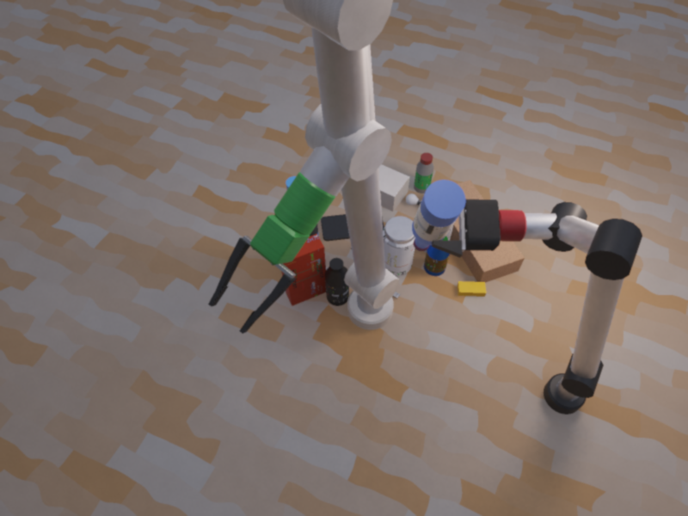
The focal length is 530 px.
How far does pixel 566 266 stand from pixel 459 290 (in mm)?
272

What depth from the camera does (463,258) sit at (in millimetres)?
1250

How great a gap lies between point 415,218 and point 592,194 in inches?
29.17

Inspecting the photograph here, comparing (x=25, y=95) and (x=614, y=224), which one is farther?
(x=25, y=95)

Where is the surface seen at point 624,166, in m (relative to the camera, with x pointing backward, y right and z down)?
(-1.420, 0.754, -0.246)

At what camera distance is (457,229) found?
1.238 meters

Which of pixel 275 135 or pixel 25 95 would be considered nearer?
pixel 275 135

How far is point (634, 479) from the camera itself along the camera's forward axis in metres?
0.975

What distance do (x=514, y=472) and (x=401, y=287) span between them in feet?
1.457

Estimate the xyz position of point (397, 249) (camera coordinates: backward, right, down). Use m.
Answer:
(-1.141, 0.116, -0.018)

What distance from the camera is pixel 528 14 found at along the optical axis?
1.832m

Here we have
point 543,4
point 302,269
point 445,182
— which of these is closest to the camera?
point 445,182

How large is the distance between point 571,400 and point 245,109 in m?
1.159

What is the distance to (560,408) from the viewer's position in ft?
3.361

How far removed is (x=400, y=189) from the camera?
51.48 inches

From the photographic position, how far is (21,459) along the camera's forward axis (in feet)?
3.306

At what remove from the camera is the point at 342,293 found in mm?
1149
